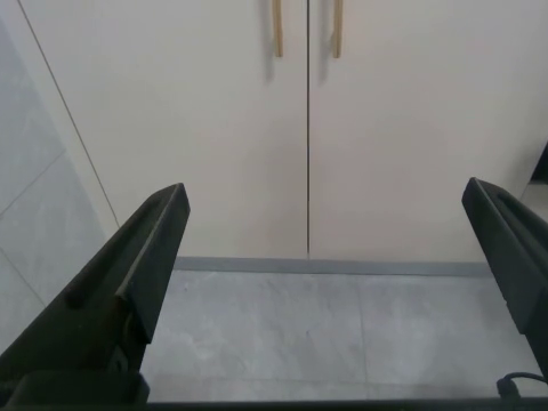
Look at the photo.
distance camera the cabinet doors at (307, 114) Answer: 25.2 inches
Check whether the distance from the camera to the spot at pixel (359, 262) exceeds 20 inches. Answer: yep
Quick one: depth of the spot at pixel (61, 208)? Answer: 28.5 inches
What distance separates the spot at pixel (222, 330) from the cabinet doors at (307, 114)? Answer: 21.9 inches
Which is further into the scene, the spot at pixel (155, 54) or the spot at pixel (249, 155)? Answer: the spot at pixel (249, 155)
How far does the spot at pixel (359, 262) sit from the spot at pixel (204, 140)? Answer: 18.3 inches
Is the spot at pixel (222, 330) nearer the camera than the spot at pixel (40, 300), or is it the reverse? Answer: the spot at pixel (40, 300)
